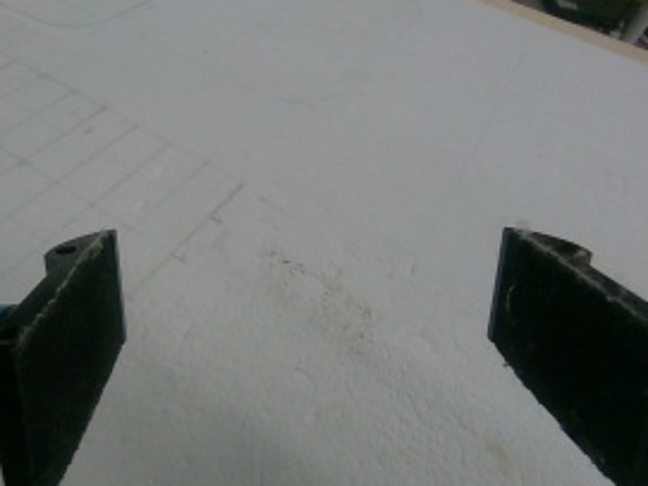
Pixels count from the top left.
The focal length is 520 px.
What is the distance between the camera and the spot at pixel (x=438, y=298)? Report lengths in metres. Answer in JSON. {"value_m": 0.200}
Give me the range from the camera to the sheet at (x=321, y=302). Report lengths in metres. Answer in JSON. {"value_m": 0.187}
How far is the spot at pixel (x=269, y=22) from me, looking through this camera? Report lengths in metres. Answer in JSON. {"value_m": 0.307}
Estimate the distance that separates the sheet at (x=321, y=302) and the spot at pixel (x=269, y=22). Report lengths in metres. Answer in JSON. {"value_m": 0.197}
